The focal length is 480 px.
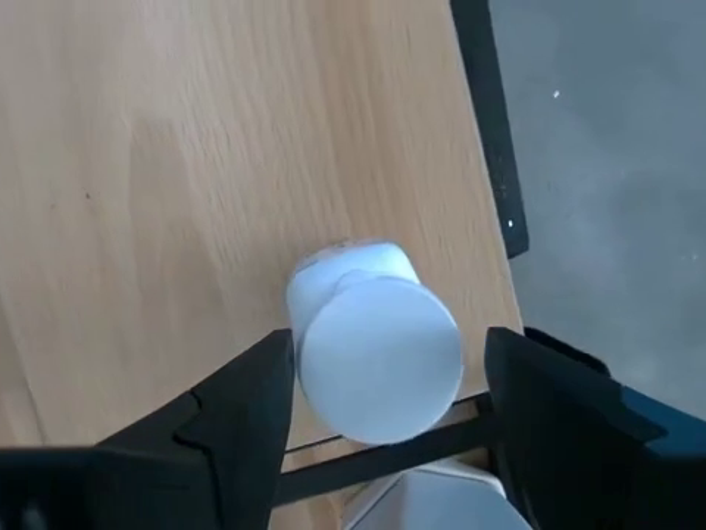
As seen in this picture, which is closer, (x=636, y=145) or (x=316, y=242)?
(x=316, y=242)

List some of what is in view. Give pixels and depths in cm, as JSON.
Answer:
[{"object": "white bottle", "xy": [372, 346], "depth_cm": 10.4}, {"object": "shelf", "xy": [137, 192], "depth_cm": 18.1}]

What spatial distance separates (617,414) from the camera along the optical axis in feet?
0.214

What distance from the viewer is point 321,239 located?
0.192m

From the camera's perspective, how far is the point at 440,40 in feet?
0.629

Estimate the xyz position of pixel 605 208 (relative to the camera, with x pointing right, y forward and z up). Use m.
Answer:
(0.663, 1.245, 0.149)

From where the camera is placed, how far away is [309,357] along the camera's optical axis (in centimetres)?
10.4

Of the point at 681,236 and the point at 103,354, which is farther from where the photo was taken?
the point at 681,236

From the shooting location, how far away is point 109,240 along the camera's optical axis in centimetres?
18.2

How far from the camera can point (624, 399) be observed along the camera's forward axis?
7.0 cm

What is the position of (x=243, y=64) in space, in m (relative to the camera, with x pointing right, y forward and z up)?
(-0.042, 0.183, 0.078)

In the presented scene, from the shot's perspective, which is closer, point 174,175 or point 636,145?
point 174,175

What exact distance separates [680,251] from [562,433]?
147.9cm

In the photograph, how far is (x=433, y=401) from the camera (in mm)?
106

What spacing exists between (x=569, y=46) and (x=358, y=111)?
1.250m

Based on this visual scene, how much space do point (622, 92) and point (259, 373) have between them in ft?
4.681

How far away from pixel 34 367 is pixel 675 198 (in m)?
1.482

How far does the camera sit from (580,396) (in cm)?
7.1
